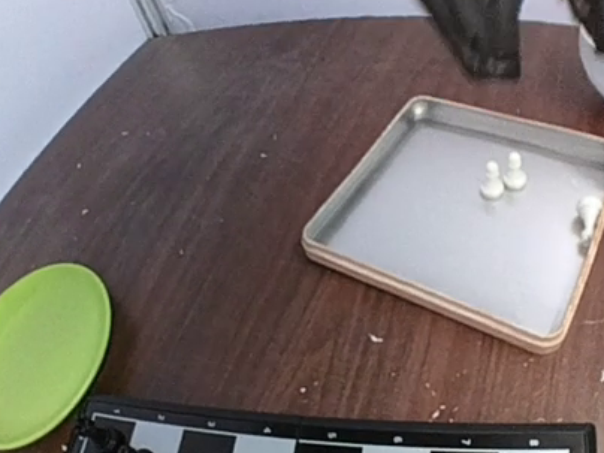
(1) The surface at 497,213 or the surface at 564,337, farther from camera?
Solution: The surface at 497,213.
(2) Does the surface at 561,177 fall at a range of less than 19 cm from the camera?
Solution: No.
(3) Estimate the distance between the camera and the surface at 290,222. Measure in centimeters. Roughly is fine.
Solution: 35 cm.
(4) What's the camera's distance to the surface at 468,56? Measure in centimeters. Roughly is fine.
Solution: 8 cm.
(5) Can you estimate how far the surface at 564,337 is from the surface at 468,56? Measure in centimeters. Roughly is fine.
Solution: 21 cm.
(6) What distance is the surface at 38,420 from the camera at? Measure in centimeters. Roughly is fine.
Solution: 28 cm.
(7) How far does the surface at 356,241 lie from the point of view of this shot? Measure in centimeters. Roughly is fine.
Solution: 32 cm.
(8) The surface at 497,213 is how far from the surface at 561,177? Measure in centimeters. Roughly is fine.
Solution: 6 cm.
